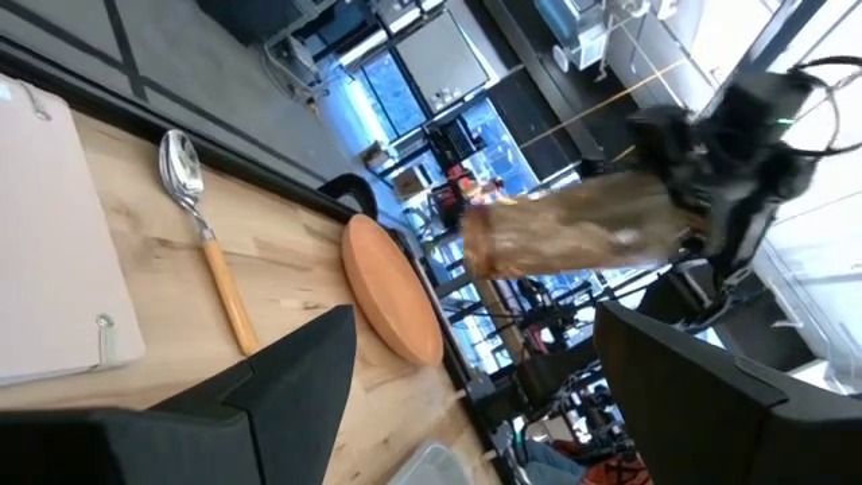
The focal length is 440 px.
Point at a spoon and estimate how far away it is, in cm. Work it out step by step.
Pixel: (178, 155)
Edge pixels: (168, 132), (233, 332)
Span in pixels = √((233 - 168)² + (332 - 132)²) = 210 px
Actual span ≈ 16.7 cm
Depth = focal length · actual span / span in pixels = 440 · 16.7 / 210 = 35.0 cm
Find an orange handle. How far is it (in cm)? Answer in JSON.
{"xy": [232, 301], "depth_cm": 33.4}
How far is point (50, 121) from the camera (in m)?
0.261
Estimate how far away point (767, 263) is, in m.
4.211
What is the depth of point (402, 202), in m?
4.689
